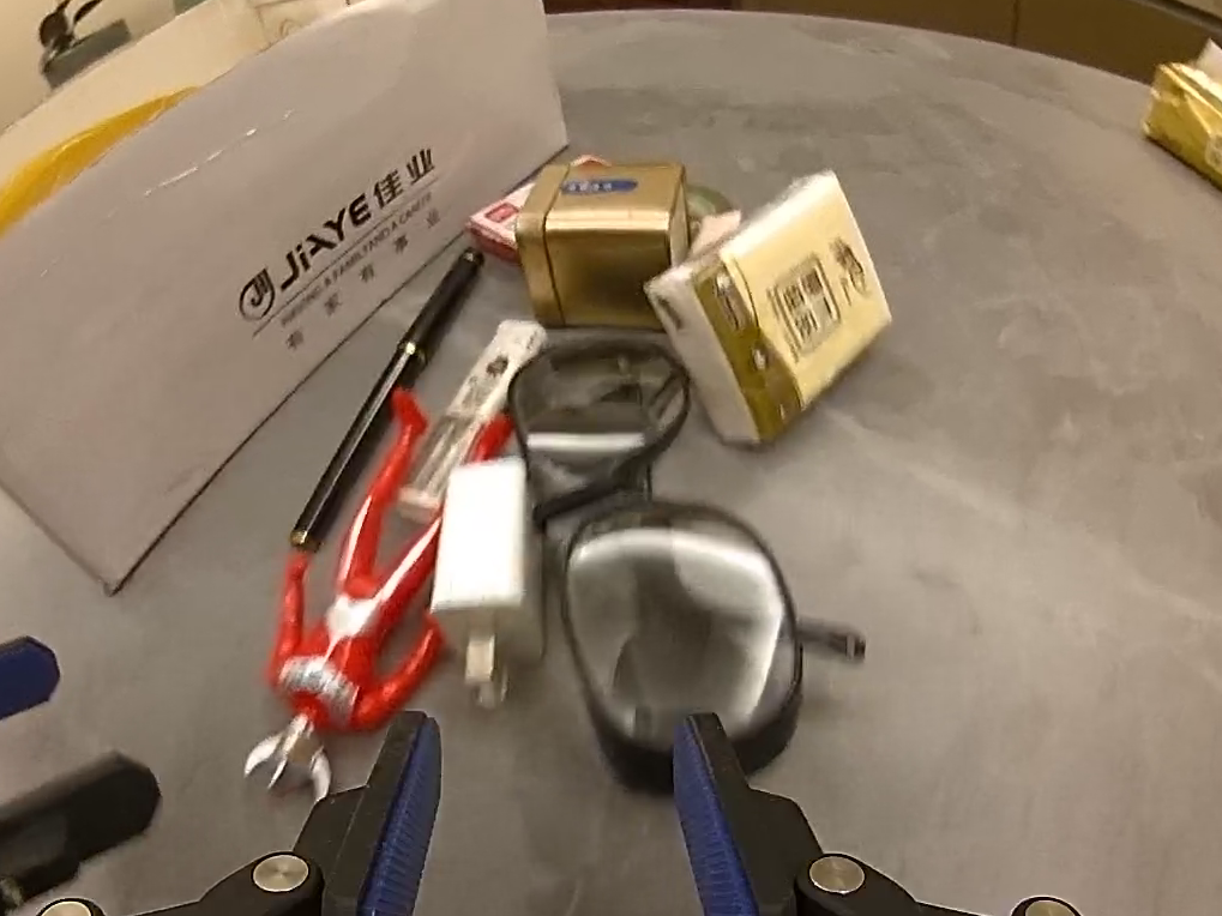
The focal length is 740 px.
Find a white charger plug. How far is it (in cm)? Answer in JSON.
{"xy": [488, 604], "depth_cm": 16.6}
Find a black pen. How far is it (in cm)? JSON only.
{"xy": [455, 285], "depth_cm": 27.2}
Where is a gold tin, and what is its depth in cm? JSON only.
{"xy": [602, 230], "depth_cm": 21.4}
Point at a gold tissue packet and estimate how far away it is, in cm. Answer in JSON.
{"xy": [769, 318], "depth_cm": 19.2}
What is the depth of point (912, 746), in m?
0.155
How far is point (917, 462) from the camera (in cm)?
19.9
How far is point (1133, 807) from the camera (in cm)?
13.1
